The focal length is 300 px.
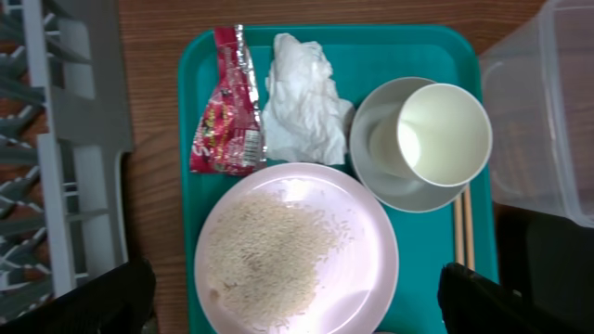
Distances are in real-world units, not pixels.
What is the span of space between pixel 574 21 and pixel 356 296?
331 millimetres

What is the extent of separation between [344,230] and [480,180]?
151 millimetres

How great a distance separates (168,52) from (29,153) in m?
0.145

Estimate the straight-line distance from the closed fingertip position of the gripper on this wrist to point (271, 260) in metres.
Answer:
0.193

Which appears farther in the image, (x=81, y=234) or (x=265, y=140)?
(x=265, y=140)

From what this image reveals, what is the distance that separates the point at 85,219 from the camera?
20.7 centimetres

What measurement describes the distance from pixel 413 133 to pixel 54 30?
0.311 meters

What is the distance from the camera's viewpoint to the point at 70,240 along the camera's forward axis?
18.2 cm

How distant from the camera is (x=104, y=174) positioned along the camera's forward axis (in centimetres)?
22.9

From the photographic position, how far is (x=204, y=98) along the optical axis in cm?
29.0

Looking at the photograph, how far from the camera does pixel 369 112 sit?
0.908ft

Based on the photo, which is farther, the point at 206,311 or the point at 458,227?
the point at 458,227

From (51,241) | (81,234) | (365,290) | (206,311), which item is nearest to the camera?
(51,241)

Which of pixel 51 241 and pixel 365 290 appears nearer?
pixel 51 241

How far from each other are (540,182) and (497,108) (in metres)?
0.089

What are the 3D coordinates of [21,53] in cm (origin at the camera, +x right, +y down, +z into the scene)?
(-23.7, -9.8, 25.7)

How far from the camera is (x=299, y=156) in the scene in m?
0.292

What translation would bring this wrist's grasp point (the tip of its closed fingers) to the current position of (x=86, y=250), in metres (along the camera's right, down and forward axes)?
(-0.148, 0.024, 0.115)

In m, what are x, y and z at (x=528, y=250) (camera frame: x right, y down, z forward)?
(0.219, 0.079, 0.283)

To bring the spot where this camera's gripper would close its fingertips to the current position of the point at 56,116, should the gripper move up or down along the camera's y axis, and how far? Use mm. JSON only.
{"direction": "up", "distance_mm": 65}

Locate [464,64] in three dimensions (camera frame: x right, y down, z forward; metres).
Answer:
(0.175, -0.108, 0.315)

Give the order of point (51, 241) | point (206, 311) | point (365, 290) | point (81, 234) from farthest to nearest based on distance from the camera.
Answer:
point (365, 290)
point (206, 311)
point (81, 234)
point (51, 241)

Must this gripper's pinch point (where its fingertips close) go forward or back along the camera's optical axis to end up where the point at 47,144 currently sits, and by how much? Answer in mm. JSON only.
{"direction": "forward", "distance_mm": 85}

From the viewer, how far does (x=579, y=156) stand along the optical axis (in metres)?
0.334

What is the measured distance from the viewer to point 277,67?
0.278 meters

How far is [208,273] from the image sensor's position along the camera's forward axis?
0.276 meters

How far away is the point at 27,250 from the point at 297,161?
245 mm
